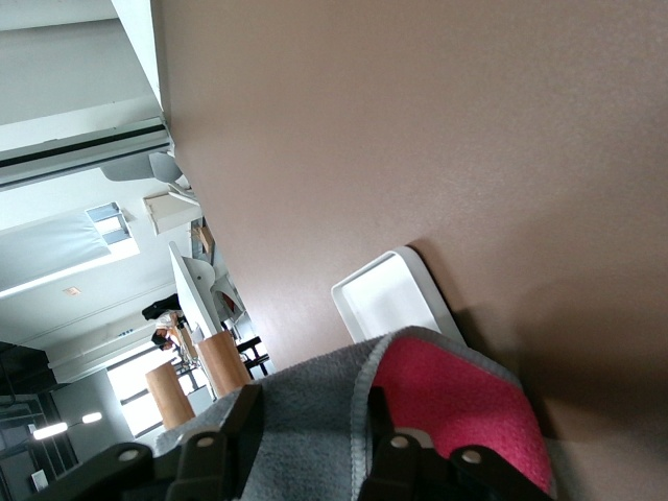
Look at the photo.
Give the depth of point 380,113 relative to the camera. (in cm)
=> 17.3
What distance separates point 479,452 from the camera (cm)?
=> 10.7
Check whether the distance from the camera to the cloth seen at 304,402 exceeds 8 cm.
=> yes
